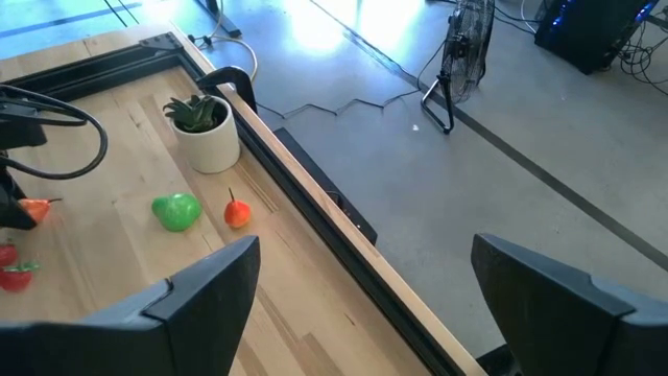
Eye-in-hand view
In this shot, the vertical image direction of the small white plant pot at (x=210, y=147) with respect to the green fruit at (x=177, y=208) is up.
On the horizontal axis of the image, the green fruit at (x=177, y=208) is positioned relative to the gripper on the left.
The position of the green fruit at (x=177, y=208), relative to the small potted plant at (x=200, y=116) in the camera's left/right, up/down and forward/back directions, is 20 mm to the left, 114 mm down and 18 mm back.
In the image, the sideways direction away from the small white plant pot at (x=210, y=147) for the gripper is right.
